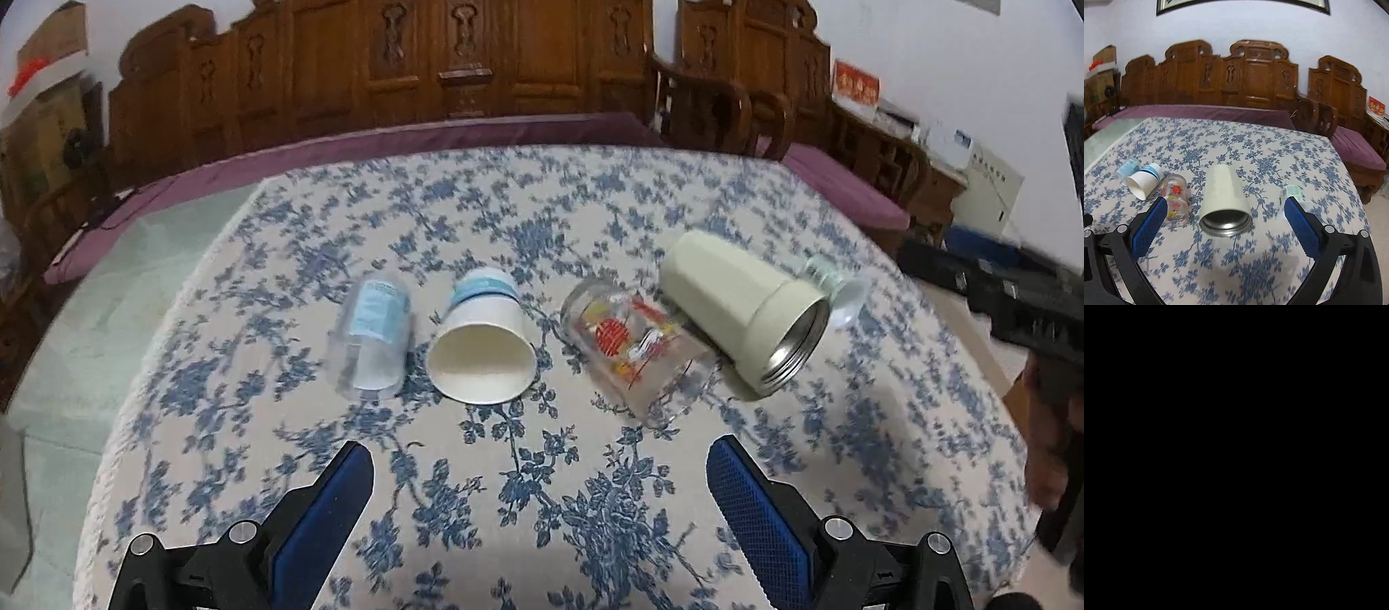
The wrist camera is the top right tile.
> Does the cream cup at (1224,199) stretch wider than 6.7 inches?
No
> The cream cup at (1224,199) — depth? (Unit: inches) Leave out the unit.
8.6
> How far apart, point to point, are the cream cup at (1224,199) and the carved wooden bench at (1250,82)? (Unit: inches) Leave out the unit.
46.7
